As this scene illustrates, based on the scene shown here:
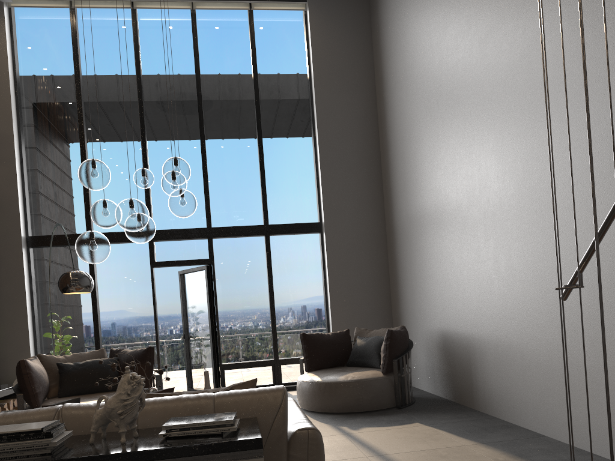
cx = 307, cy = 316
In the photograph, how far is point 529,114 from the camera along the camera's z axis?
4.17 m

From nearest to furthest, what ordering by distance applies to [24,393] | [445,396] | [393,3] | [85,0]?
[24,393] < [445,396] < [393,3] < [85,0]

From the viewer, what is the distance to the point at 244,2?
7859 mm

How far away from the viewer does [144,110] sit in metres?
7.79

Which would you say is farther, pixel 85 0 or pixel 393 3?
pixel 85 0

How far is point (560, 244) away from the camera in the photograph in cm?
390

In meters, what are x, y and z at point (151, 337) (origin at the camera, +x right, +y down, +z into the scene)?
(-2.32, 0.31, 7.81)

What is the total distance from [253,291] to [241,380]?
1364mm

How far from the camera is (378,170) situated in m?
8.06

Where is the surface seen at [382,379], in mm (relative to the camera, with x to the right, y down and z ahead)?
(830, 695, 5791)

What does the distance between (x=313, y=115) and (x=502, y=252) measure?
4501 mm

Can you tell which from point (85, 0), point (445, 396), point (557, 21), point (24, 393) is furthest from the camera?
point (85, 0)

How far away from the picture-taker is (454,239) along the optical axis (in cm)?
570

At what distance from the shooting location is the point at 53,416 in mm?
2213

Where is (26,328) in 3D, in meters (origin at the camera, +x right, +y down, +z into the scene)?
(-3.91, 0.17, 7.31)

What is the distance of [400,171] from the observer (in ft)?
23.7

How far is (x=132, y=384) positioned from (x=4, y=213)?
6.58m

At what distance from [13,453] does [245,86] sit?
289 inches

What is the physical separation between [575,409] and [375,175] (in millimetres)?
5130

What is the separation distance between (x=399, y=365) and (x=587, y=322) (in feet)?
8.46

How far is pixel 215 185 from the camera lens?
796 centimetres

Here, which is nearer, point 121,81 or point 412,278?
point 412,278
